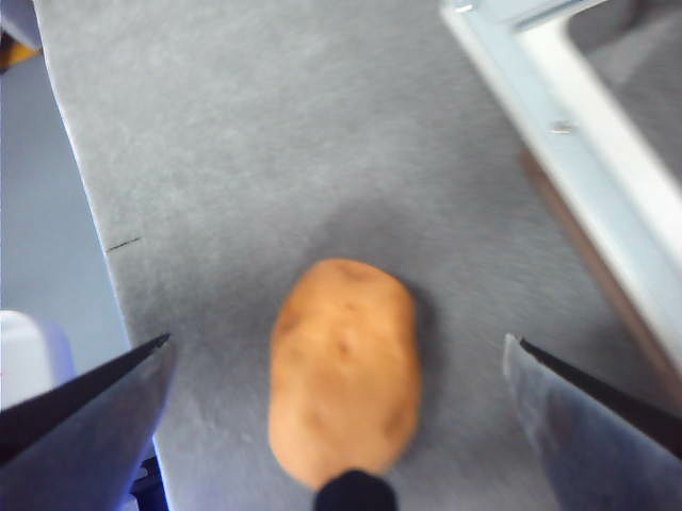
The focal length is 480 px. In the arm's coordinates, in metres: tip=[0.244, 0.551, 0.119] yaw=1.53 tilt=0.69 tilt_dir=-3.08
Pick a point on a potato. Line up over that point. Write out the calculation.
Potato: pixel (344, 366)
Going straight down, the gripper lands at: (358, 362)
Gap right in the image ≈ -0.005 m
Gap up in the image ≈ -0.001 m
Image right, in the arm's axes = (cos(yaw), sin(yaw)) = (cos(1.53), sin(1.53)) = (0.041, 0.999)
Image up, in the arm's axes = (-sin(yaw), cos(yaw)) = (-0.999, 0.041)
Move = gap right · image right + gap up · image up = -0.005 · (0.041, 0.999) + (-0.001) · (-0.999, 0.041) = (0.001, -0.005) m
Target = tip + move = (0.244, 0.551) + (0.001, -0.005) = (0.245, 0.546) m
Length of the move = √(0.001² + (-0.005)²) = 0.005 m
Lined up before the move (within 0.02 m)? 0.005 < 0.02, so yes
